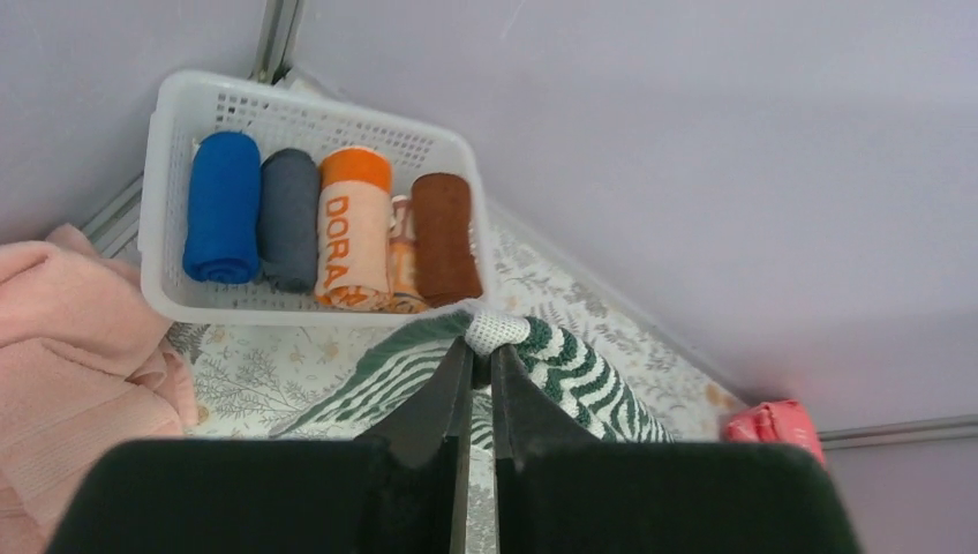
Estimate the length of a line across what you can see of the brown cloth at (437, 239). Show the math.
Real size: about 6.1 cm
Edges: (417, 242), (468, 235)
Size in the image = sqrt((468 - 417)^2 + (242 - 235)^2) = 51 px
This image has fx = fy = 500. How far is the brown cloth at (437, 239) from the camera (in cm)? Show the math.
Depth = focal length * real size / size in the image = 500 * 6.1 / 51 = 59.8 cm
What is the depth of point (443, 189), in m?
0.607
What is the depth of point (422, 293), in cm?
56.9
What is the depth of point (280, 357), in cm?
53.5
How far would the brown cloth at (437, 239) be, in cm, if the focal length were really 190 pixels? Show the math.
Depth = focal length * real size / size in the image = 190 * 6.1 / 51 = 22.7 cm
